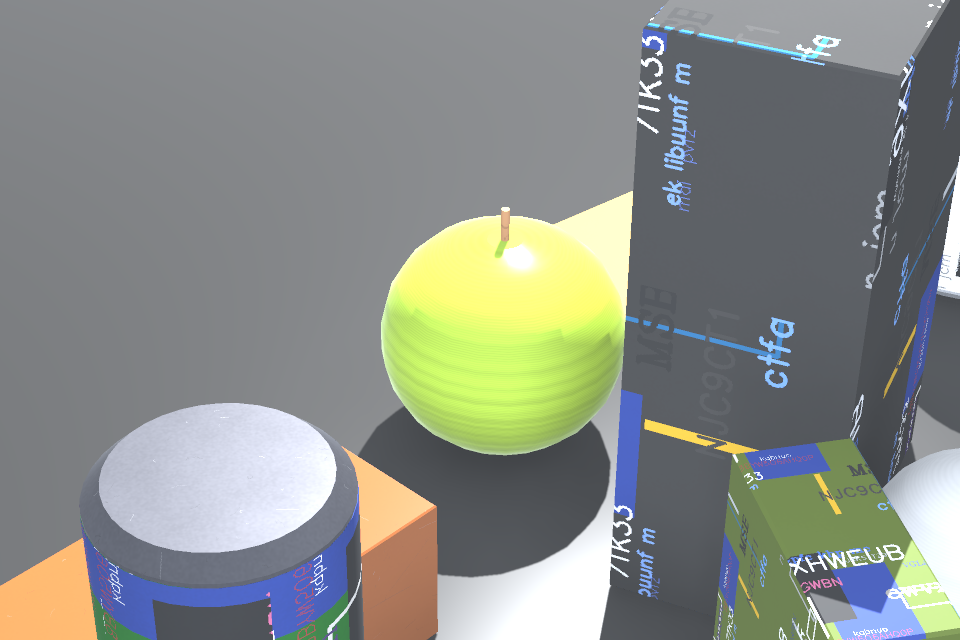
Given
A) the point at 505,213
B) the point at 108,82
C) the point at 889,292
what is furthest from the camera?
the point at 108,82

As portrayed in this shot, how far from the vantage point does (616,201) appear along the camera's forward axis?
27.54 inches

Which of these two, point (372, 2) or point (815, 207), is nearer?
point (815, 207)

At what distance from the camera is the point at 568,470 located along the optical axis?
0.586 metres

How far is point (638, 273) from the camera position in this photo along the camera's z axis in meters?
0.484

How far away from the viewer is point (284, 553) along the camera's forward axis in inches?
14.05

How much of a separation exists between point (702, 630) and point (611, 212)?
0.204 metres

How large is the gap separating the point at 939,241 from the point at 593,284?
9.8 cm

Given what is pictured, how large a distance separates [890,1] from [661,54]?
0.057 m

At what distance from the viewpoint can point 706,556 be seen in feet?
1.716

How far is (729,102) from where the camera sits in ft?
1.468

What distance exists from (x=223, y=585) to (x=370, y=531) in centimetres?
14.2

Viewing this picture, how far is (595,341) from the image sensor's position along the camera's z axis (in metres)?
0.560

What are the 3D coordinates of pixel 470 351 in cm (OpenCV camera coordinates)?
(-0.3, 0.9, 55.1)

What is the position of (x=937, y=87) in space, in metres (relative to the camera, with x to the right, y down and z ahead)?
(0.111, -0.056, 0.475)

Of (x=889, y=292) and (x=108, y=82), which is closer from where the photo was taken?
(x=889, y=292)

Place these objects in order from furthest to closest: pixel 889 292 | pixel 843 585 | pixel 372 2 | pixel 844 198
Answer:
pixel 372 2 → pixel 889 292 → pixel 844 198 → pixel 843 585

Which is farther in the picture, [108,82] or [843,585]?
[108,82]

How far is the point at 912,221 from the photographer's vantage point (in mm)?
491

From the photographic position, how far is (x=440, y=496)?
1.889 ft

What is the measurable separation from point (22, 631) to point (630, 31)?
449mm

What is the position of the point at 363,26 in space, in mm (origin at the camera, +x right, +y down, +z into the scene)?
(-50, -125, 831)

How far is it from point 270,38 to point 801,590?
1.537ft
